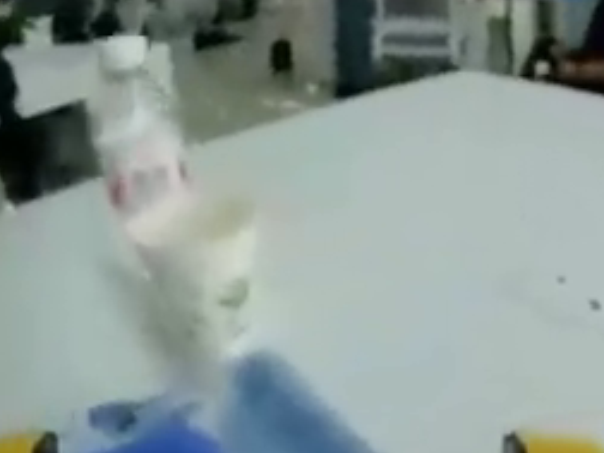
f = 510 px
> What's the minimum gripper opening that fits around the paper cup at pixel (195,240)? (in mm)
54 mm
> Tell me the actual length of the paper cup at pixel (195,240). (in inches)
3.4 in
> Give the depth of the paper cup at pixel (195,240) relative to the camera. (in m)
0.256 m
